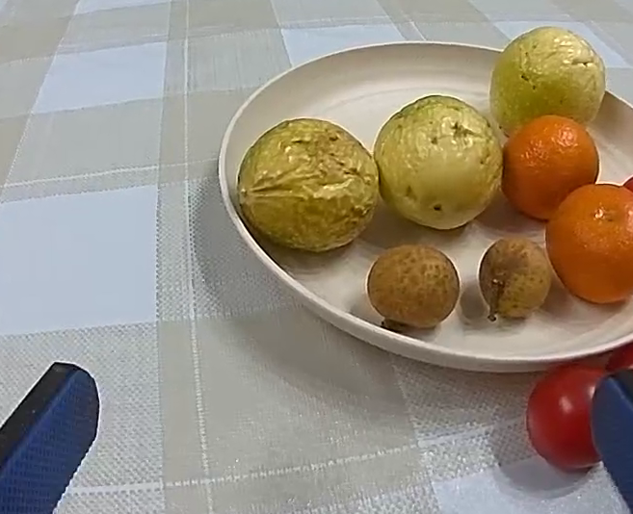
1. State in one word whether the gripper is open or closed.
Open
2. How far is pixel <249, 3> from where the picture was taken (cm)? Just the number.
46.4
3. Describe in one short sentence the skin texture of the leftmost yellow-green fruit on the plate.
Its skin is wrinkled, with brownish patches.
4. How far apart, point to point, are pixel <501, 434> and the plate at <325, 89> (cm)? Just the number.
21.3
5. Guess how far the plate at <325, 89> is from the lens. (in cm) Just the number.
32.6
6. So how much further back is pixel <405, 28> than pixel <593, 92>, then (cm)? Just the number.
15.8
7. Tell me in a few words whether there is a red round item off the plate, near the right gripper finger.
Yes, there is one.
